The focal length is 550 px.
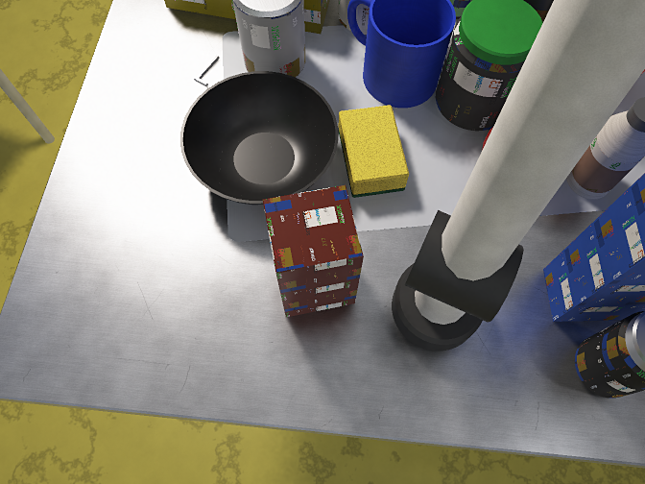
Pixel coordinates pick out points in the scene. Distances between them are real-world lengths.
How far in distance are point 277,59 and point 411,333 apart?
335 mm

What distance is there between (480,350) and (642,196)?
214 millimetres

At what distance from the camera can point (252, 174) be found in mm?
602

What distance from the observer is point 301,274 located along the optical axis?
43.9cm

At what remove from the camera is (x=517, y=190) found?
1.020 feet

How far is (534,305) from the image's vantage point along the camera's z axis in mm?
547

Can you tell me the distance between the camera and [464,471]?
1.303 metres

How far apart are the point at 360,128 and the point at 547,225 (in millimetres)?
228

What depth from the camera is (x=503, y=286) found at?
0.398 m

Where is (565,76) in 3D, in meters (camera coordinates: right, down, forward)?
(0.111, -0.075, 0.244)

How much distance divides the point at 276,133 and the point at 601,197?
1.208 ft

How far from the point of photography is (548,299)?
550 mm

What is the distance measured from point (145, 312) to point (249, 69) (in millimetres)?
303

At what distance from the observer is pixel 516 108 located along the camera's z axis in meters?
0.279

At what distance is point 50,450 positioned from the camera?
4.354ft

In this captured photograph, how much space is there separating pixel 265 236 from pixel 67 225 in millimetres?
206

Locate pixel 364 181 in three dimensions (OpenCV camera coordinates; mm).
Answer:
(43, -62, 565)

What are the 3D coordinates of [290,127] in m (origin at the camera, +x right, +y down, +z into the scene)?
(-0.036, -0.130, 0.621)
